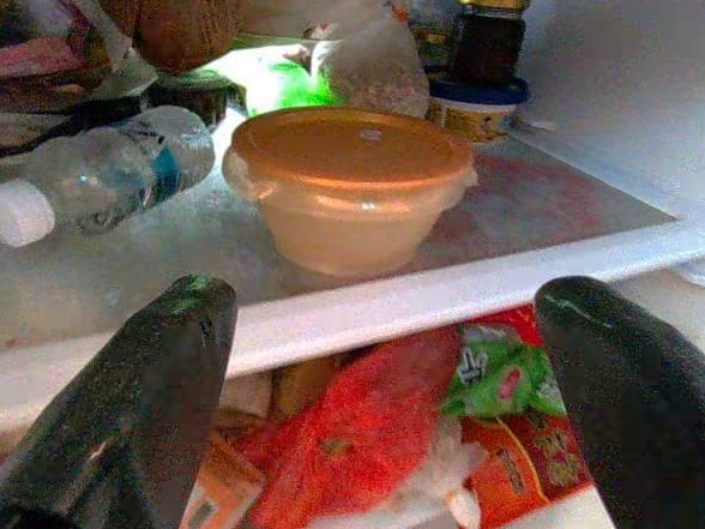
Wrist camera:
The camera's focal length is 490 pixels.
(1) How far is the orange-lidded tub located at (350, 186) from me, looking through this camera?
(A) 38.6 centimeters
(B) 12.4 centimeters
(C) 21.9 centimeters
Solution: (C)
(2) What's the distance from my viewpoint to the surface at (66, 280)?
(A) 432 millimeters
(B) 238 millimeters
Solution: (B)
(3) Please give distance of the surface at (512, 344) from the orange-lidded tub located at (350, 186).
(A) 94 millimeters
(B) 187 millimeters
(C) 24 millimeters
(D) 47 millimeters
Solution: (B)
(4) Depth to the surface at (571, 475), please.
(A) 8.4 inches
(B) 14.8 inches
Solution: (B)
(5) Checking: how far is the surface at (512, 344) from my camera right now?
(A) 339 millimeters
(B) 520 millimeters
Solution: (A)
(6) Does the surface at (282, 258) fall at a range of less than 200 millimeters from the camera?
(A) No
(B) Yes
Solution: (A)
